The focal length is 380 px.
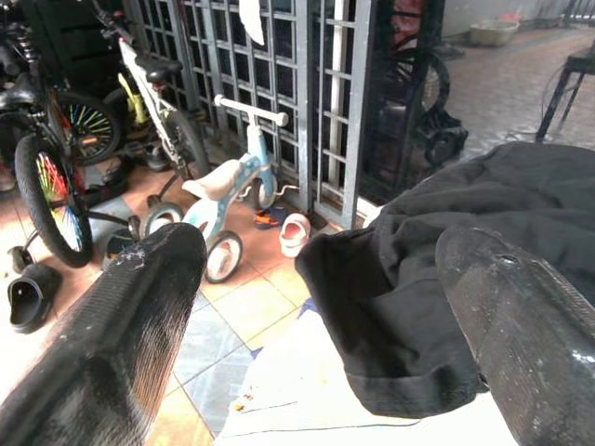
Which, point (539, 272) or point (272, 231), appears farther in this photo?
point (272, 231)

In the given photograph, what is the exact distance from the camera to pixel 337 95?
1.16m

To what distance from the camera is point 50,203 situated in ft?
4.01

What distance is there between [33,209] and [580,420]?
1.27 m

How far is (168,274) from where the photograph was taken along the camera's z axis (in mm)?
77

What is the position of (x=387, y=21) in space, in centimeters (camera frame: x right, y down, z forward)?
(22.6, -54.1, 104.4)

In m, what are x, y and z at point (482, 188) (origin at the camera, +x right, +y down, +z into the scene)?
(0.147, -0.027, 0.317)

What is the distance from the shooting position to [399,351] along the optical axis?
0.23 metres

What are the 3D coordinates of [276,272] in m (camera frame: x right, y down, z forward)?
(-0.088, 0.169, 1.263)

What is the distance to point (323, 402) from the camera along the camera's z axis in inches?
9.86

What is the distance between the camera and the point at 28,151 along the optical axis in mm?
1103

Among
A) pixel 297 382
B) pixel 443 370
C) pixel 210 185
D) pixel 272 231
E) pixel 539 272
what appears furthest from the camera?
pixel 272 231

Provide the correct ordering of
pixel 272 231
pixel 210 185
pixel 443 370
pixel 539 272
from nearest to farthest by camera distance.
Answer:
pixel 539 272 < pixel 443 370 < pixel 210 185 < pixel 272 231

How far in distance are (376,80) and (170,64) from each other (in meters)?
0.73

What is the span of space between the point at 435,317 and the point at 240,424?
6.13 inches

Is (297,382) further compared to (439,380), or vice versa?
(297,382)

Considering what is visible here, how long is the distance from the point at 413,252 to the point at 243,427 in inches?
6.79

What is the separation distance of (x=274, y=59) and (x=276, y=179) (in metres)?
0.42

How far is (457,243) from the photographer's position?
0.315 ft

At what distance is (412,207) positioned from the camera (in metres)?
0.33

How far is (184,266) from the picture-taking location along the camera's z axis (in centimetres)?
8.5

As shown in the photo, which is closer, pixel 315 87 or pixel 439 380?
pixel 439 380

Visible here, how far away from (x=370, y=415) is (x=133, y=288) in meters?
0.21
